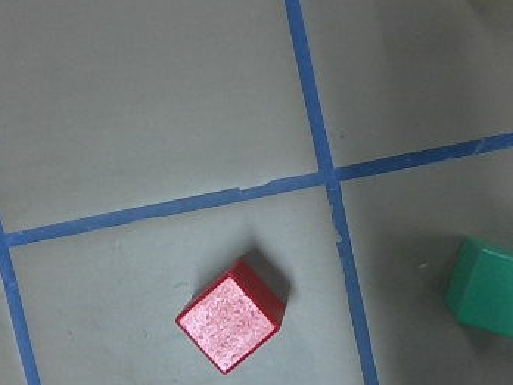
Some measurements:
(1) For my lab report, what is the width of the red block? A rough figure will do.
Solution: 60 millimeters
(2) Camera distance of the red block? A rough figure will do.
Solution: 426 millimeters
